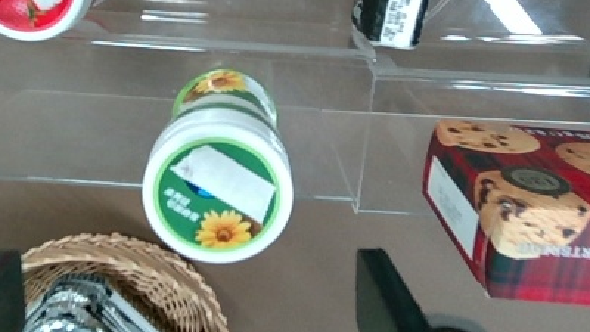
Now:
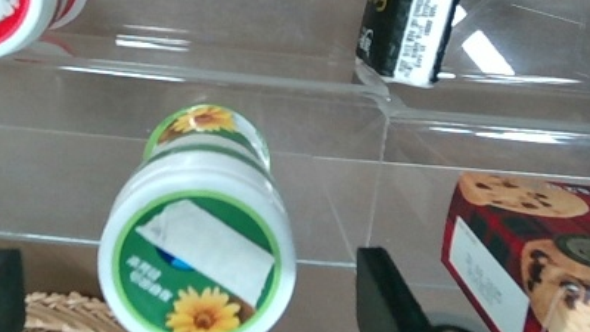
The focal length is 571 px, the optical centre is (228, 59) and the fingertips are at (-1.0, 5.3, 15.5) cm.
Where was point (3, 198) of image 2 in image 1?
[58, 151]
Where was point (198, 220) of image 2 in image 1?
[217, 161]
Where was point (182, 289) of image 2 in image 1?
[206, 212]
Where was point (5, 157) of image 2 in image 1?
[57, 117]
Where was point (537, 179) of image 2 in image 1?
[503, 123]
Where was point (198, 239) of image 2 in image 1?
[217, 175]
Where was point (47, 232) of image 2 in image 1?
[96, 177]
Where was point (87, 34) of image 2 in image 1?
[119, 11]
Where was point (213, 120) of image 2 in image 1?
[227, 82]
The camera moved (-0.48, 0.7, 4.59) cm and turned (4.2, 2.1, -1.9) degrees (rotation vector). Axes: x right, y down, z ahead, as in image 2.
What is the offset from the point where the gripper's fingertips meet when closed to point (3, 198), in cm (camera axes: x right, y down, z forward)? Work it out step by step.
Match in image 1: (58, 151)
Lens distortion: small
Corrected for the turn = (58, 151) rotated by (-4.2, -2.1, 1.9) degrees = (29, 190)
Shift in x = 29 - 3 = 26 px
Pixels from centre = 29 - 228 = -199 px
Depth = (focal length * move right - pixels from centre * move ahead) / shift = (571 * (-0.48) - (-199) * 4.59) / 26 = (-274.08 - (-913.41)) / 26 = 639.33 / 26 = 24.6 cm
Right of the camera = (x - centre x) * depth / focal length = (3 - 228) * 24.6 / 571 = -9.7 cm
Down from the camera = (y - centre y) * depth / focal length = (198 - 59) * 24.6 / 571 = 6.0 cm
Offset = (right, down, depth) - fingertips = (-9.7, 6.0, 24.6) - (-1.0, 5.3, 15.5) = (-8.7, 0.7, 9.1) cm
Between the fingers? no
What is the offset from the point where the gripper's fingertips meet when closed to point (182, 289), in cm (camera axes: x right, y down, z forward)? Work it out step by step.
Match in image 1: (206, 212)
Lens distortion: small
Corrected for the turn = (206, 212) rotated by (-4.2, -2.1, 1.9) degrees = (178, 257)
Shift in y = 257 - 289 = -32 px
Pixels from centre = 257 - 59 = 198 px
Depth = (focal length * move down - pixels from centre * move ahead) / shift = (571 * 0.7 - 198 * 4.59) / (-32) = (399.7 - 908.82) / (-32) = -509.12 / (-32) = 15.9 cm
Right of the camera = (x - centre x) * depth / focal length = (182 - 228) * 15.9 / 571 = -1.3 cm
Down from the camera = (y - centre y) * depth / focal length = (289 - 59) * 15.9 / 571 = 6.4 cm
Offset = (right, down, depth) - fingertips = (-1.3, 6.4, 15.9) - (-1.0, 5.3, 15.5) = (-0.3, 1.1, 0.4) cm
Between the fingers? maybe
